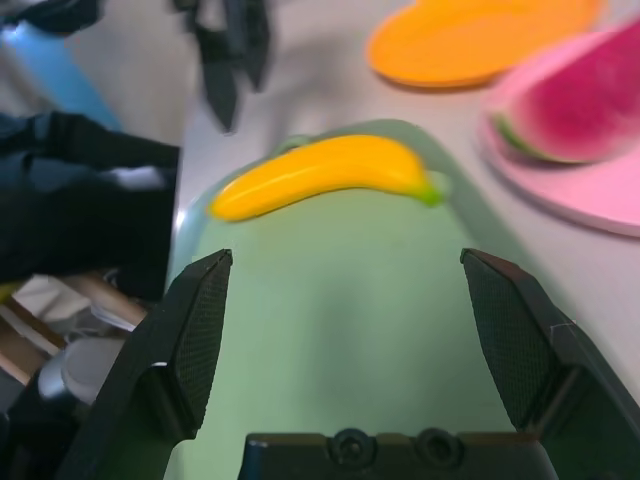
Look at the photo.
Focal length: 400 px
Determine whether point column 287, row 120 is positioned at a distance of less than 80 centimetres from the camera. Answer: yes
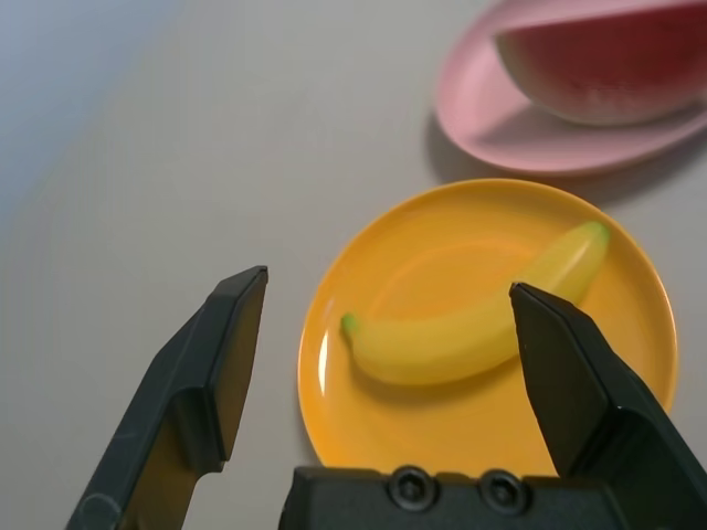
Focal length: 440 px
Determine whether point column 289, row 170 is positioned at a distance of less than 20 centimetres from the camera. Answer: no
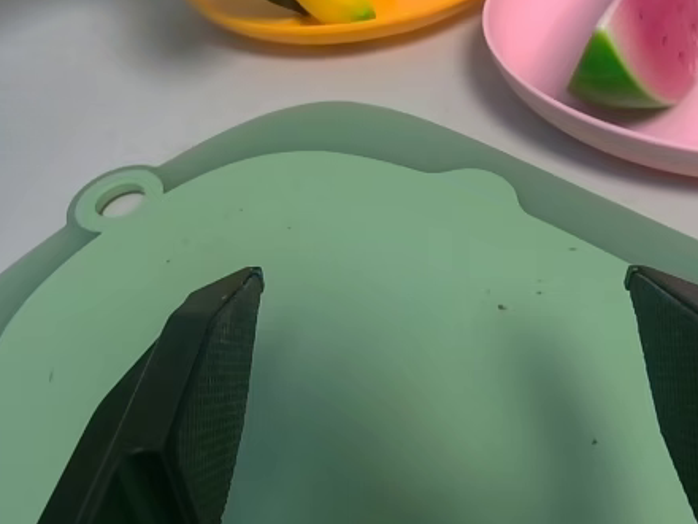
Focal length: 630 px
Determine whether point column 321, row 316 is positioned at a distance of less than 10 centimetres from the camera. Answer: no
